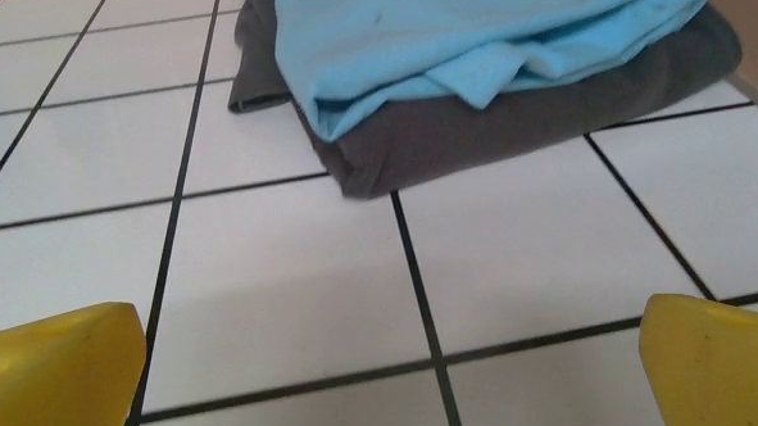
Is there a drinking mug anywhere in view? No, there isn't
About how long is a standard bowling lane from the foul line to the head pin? A standard bowling lane is about 60 feet, or roughly 18 metres, from the foul line to the head pin.
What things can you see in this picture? There is a light blue cloth on top of a dark grey folded cloth, a white tiled surface, and two yellow gripper fingers at the bottom edges.
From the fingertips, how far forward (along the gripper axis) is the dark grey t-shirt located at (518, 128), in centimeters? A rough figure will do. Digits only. 14
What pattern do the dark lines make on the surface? A grid of tiles
